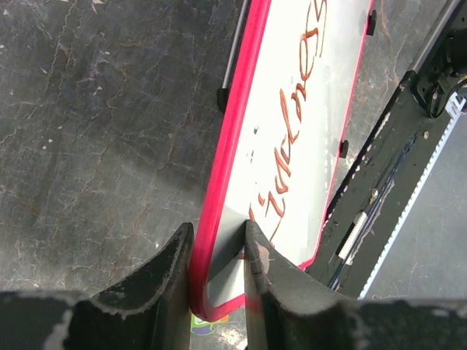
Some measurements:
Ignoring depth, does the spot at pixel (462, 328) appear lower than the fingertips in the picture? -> yes
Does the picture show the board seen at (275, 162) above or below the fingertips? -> above
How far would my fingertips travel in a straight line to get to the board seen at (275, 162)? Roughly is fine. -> 45 mm
